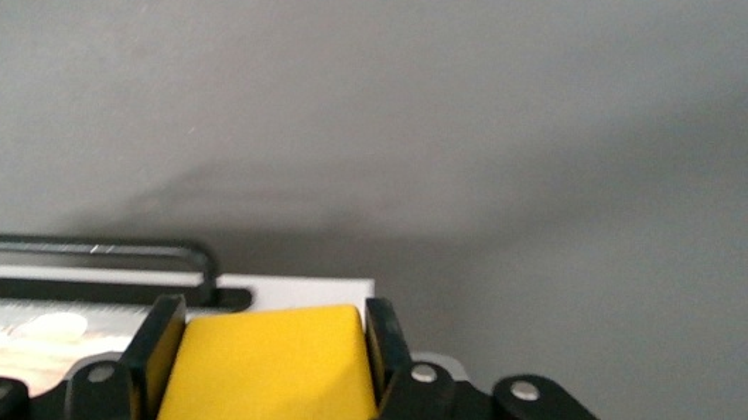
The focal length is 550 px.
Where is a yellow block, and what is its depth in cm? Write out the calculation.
Location: (269, 398)
Opposite edges: (167, 391), (372, 391)
Size in the image = 372 - 167 = 205 px
Real size ≈ 4.5 cm
Depth = focal length · real size / size in the image = 550 · 4.5 / 205 = 12.1 cm
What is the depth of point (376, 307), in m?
0.15
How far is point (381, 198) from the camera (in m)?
0.42
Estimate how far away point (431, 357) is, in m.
0.43
